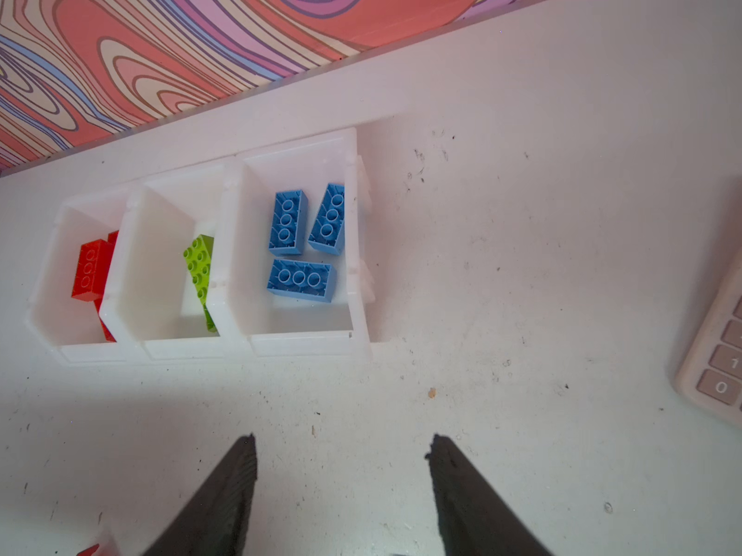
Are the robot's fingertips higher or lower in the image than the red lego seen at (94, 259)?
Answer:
lower
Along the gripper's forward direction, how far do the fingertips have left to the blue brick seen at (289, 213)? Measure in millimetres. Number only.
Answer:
263
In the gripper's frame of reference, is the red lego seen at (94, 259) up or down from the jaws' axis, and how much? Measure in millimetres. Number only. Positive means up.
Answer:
-61
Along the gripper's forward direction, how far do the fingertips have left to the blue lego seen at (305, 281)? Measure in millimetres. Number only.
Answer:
202
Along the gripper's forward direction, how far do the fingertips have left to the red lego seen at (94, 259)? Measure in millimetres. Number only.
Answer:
277
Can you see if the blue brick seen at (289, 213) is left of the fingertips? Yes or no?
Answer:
yes
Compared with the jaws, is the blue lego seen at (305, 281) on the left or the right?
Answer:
left
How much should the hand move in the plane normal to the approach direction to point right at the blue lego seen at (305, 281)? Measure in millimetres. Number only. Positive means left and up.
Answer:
(+29, -51)
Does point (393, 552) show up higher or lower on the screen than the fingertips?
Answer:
lower
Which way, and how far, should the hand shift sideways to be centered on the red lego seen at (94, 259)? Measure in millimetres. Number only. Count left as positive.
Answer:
+282
